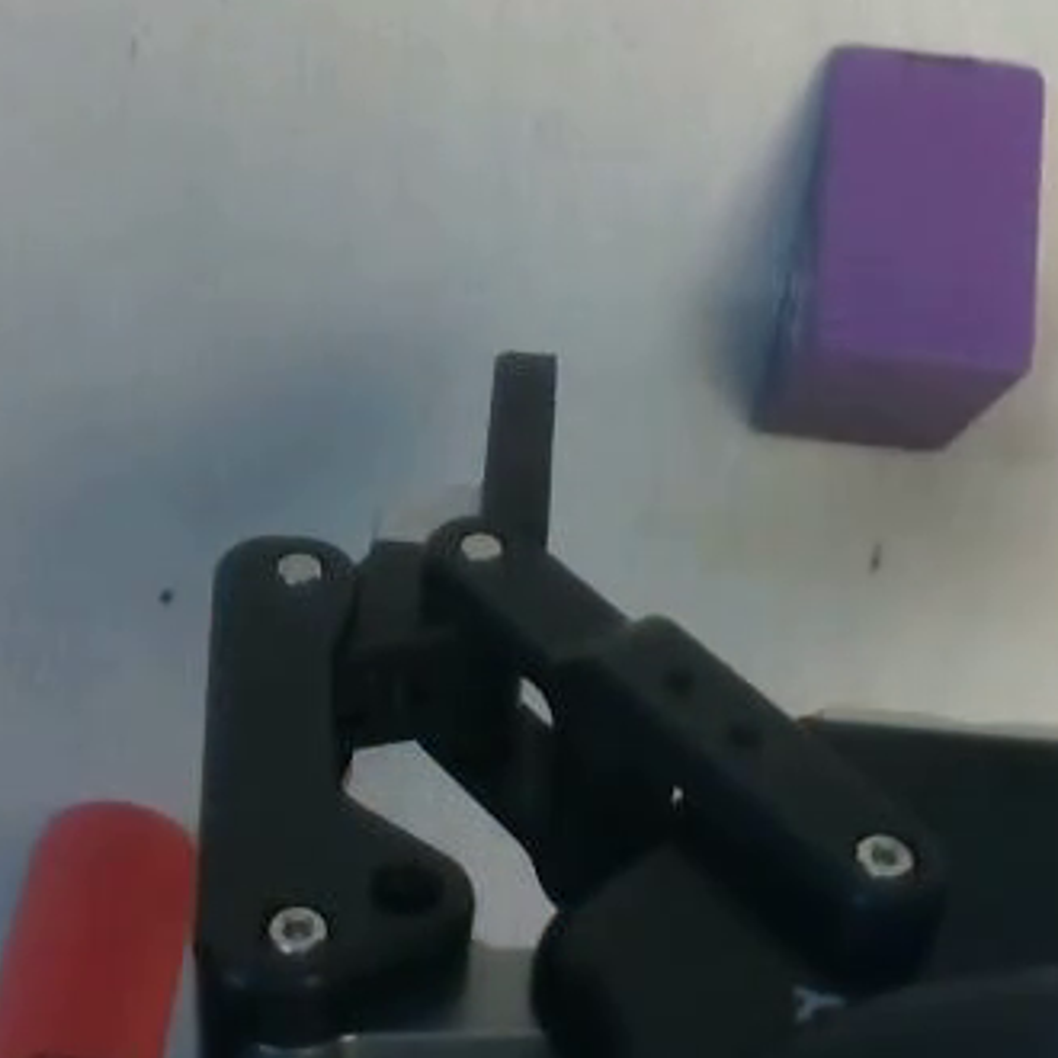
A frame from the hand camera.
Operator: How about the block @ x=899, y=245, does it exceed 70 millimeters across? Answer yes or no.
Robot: no
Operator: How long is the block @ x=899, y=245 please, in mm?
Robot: 56 millimeters
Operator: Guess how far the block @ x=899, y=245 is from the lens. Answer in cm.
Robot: 24.9 centimeters
